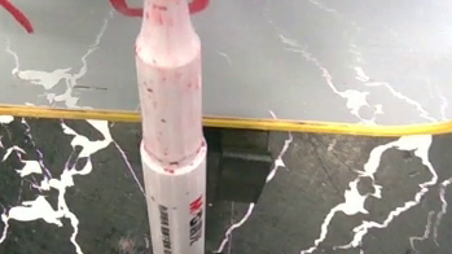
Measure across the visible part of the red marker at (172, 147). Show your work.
Physical size ≈ 1.0 cm
Opposite edges: (140, 149), (205, 146)
Size in pixels = sqrt((205 - 140)^2 + (149 - 146)^2) = 65 px
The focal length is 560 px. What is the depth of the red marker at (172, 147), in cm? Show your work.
Depth = focal length * physical size / size in pixels = 560 * 1.0 / 65 = 8.6 cm
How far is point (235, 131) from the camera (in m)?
0.15
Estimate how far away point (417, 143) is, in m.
0.18
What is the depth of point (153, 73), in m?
0.07
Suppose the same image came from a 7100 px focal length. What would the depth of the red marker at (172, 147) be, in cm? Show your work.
Depth = focal length * physical size / size in pixels = 7100 * 1.0 / 65 = 109.2 cm
